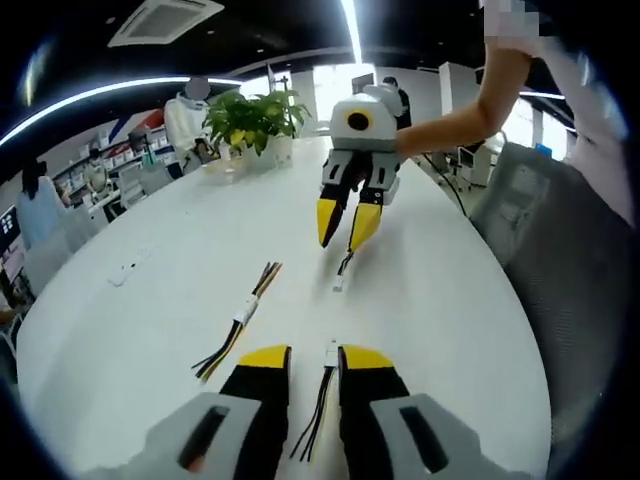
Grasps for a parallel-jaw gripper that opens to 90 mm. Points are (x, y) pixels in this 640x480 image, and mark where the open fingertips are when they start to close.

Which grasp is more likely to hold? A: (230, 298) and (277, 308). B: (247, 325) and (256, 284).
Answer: A

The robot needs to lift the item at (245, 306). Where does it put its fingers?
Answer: [[238, 302], [265, 307]]

